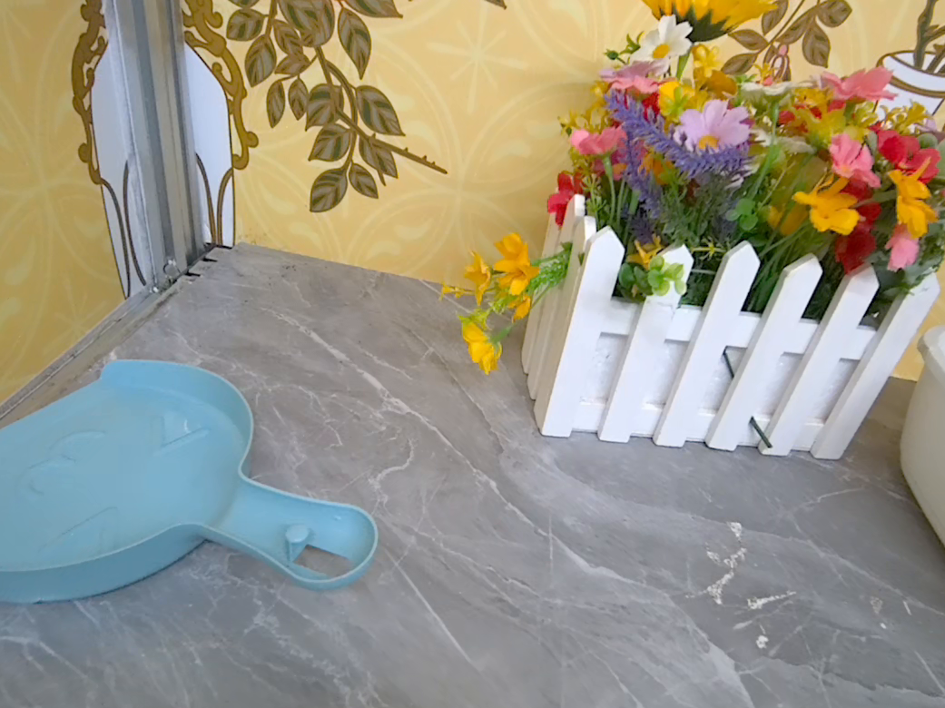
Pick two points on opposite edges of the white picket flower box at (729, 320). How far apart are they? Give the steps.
Actual size ≈ 11.9 cm
Edge pixels: (703, 440), (746, 243)
Apparent size = √((746 - 703)² + (440 - 243)²) = 202 px
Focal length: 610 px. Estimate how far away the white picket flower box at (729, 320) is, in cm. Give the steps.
Depth = focal length × actual size / apparent size = 610 × 11.9 / 202 = 35.9 cm
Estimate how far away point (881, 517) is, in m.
0.35
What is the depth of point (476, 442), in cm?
35.0
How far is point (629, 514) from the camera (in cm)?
32.3
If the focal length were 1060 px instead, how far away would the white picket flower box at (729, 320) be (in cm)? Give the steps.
Depth = focal length × actual size / apparent size = 1060 × 11.9 / 202 = 62.4 cm
